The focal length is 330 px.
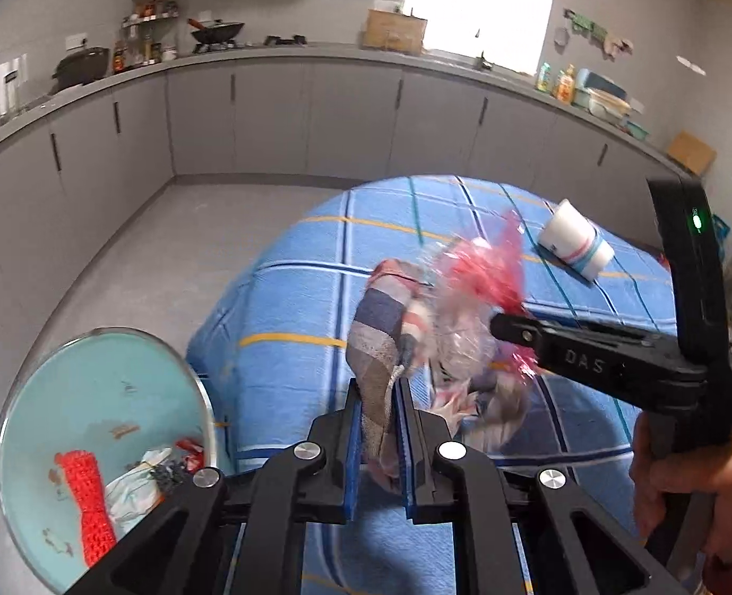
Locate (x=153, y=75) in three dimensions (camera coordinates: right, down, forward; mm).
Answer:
(-1067, -1115, 1085)

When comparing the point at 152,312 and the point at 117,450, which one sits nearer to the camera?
the point at 117,450

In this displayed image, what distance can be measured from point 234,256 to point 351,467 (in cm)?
131.7

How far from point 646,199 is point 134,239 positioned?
3.132m

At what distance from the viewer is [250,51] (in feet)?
3.835

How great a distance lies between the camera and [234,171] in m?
1.642

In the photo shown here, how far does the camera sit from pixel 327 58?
4.040ft

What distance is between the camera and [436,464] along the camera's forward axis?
0.072 m

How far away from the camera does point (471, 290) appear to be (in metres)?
0.203

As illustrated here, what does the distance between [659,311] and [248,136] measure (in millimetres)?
1788

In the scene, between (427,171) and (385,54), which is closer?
(385,54)

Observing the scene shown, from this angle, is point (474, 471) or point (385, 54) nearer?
point (474, 471)

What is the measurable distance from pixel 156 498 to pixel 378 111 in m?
1.655

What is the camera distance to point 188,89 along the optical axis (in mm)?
1273

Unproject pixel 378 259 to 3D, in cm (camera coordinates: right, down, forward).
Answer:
(1.1, -3.4, 29.2)

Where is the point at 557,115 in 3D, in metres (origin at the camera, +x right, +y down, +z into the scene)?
(1.014, -0.991, 1.345)

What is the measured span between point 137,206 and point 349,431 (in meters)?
1.745

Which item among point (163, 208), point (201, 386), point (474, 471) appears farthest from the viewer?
point (163, 208)

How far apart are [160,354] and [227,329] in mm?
76

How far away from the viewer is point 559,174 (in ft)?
5.197

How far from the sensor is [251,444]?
16.5cm

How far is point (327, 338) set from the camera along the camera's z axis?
8.51 inches

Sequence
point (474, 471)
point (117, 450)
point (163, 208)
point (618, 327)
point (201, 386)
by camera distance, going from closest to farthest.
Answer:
1. point (474, 471)
2. point (618, 327)
3. point (201, 386)
4. point (117, 450)
5. point (163, 208)
